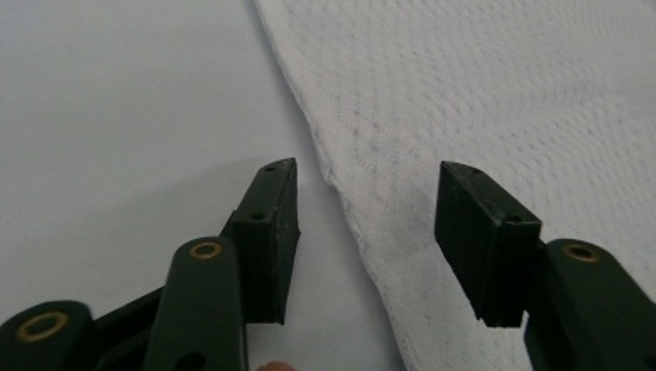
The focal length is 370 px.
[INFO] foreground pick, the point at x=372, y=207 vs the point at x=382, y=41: The point at x=372, y=207
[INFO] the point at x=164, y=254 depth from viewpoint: 11 cm
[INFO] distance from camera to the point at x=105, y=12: 14 cm
